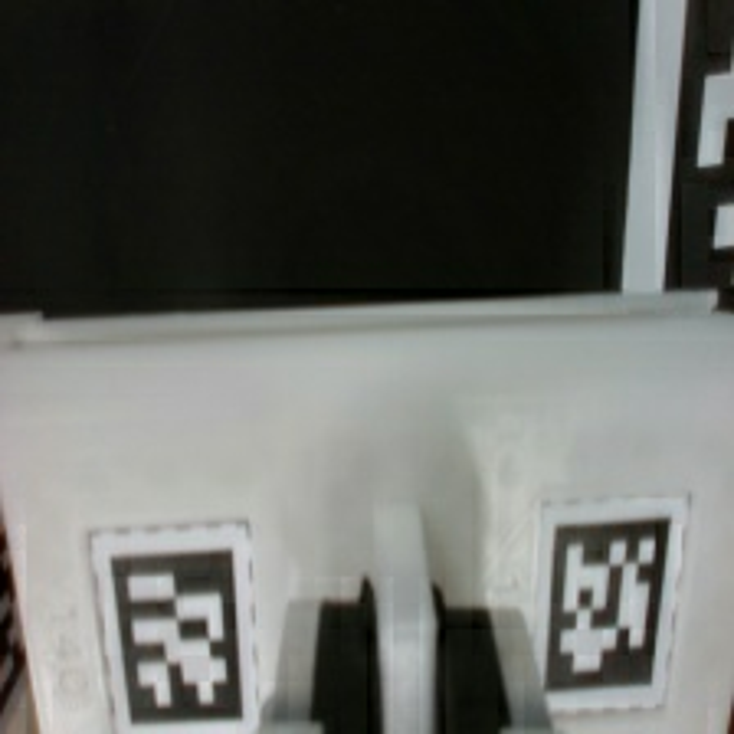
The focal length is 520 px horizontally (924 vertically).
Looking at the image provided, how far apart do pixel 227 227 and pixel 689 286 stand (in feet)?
0.39

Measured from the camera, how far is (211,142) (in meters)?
0.13

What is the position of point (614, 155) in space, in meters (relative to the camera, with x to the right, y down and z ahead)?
(0.059, -0.028, 0.128)

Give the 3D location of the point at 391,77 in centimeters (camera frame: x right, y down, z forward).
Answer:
(0.5, -3.8, 12.3)

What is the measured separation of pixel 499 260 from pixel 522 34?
0.101 feet

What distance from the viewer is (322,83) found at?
0.404 feet

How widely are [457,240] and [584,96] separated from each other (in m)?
0.04

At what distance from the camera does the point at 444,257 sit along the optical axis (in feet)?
0.43

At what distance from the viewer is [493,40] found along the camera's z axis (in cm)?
12.2

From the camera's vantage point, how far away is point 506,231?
5.17 inches

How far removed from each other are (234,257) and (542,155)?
7.8cm

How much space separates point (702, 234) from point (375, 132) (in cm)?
8.3

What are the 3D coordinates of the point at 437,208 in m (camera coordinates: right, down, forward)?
(0.016, -0.022, 0.130)

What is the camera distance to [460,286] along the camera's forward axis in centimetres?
13.4

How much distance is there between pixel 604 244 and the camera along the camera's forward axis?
0.13 m

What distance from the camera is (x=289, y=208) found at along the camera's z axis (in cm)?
12.9

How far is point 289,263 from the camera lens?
0.13 m

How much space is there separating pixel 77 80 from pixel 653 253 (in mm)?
143
